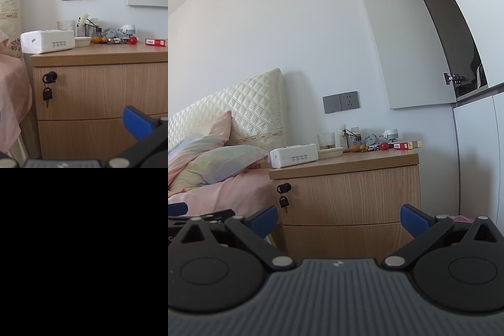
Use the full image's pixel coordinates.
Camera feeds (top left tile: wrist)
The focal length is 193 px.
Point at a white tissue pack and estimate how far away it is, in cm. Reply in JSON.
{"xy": [48, 41], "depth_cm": 50.6}
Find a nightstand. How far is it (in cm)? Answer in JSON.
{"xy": [108, 94], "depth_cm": 47.1}
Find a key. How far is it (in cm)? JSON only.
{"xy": [47, 94], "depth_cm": 45.6}
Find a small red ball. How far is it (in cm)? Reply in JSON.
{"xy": [132, 39], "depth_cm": 67.4}
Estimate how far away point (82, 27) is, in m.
0.830
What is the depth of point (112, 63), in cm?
45.1
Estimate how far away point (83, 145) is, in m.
0.497
